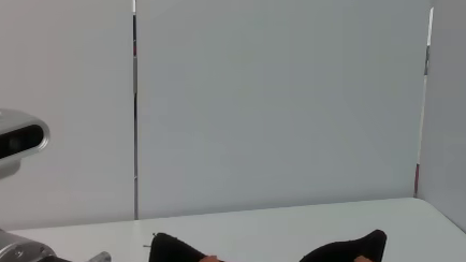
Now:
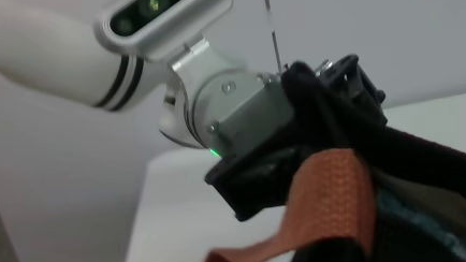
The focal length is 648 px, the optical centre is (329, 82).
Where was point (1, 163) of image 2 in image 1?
out of view
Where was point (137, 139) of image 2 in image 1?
out of view
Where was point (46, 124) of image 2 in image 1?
out of view
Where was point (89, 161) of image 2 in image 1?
out of view
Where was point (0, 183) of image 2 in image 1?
out of view
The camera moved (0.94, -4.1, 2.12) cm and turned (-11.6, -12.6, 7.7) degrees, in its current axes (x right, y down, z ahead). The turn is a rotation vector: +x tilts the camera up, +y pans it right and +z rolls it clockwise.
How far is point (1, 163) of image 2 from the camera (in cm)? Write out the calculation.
Same point in image 1: out of view, so can't triangulate
Depth by eye ≈ 82.7 cm
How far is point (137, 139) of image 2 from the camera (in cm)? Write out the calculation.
Same point in image 1: out of view, so can't triangulate
Depth by eye ≈ 84.4 cm
